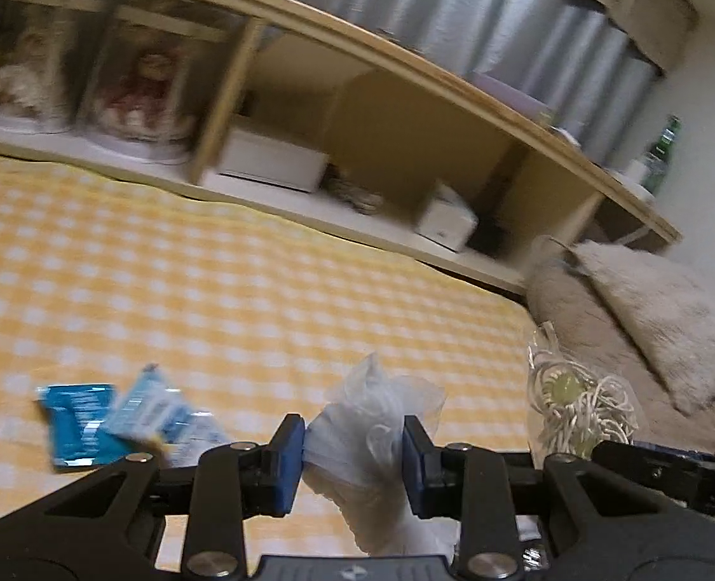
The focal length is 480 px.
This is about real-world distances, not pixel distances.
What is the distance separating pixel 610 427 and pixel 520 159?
0.98 meters

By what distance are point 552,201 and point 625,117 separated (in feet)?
1.66

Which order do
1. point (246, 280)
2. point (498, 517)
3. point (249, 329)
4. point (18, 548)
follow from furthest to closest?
point (246, 280) > point (249, 329) > point (498, 517) > point (18, 548)

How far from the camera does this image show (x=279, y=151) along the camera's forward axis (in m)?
0.73

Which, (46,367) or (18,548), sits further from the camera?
(46,367)

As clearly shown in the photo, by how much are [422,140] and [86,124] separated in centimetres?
65.8

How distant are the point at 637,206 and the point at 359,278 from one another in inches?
25.90

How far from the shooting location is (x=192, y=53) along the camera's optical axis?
1.919 feet

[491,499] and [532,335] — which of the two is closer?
[491,499]

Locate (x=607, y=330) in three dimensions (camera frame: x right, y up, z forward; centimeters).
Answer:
(44.5, -6.6, 75.6)

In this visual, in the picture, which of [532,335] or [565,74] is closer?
[532,335]

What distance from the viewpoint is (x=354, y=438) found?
13.8cm

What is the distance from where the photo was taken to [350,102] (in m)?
0.87

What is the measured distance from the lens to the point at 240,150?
704 mm

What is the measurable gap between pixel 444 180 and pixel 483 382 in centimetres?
56.4

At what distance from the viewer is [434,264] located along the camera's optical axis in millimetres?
831

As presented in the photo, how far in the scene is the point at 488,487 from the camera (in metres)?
0.08

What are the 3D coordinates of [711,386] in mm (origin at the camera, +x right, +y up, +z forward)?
(599, -152, 621)

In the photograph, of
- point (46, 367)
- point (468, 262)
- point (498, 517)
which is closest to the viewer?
point (498, 517)

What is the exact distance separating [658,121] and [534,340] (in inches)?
33.05

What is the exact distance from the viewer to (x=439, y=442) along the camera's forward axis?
0.48m

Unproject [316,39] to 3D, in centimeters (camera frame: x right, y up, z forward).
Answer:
(-5.4, 33.8, 56.9)

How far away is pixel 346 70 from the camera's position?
0.71m
